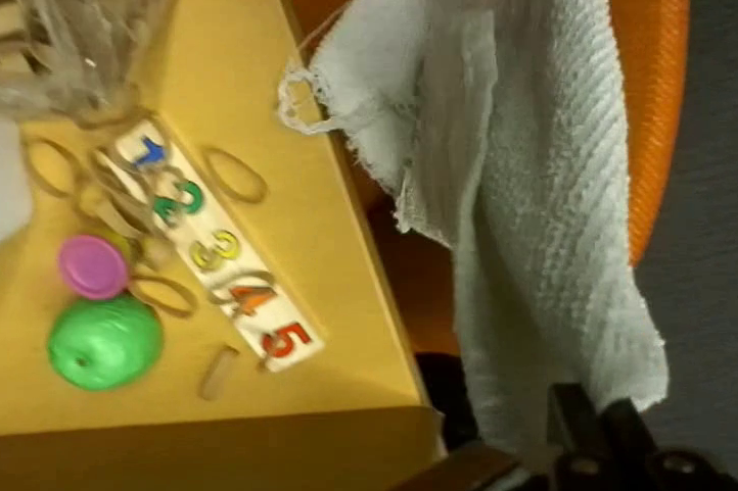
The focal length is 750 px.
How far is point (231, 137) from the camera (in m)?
0.547
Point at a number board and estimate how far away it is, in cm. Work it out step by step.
Location: (213, 246)
Endpoints: (126, 133), (301, 360)
Span in pixels = sqrt((301 - 126)**2 + (360 - 133)**2) = 287 px
Physical span ~ 21.3 cm
Depth = focal length * physical span / span in pixels = 750 * 21.3 / 287 = 55.7 cm
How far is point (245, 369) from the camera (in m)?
0.640
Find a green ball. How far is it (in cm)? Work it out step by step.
Location: (108, 340)
Endpoints: (100, 301), (111, 388)
Span in pixels = sqrt((111 - 100)**2 + (388 - 301)**2) = 88 px
Physical span ~ 6.8 cm
Depth = focal length * physical span / span in pixels = 750 * 6.8 / 88 = 58.0 cm
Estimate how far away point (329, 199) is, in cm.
56.4
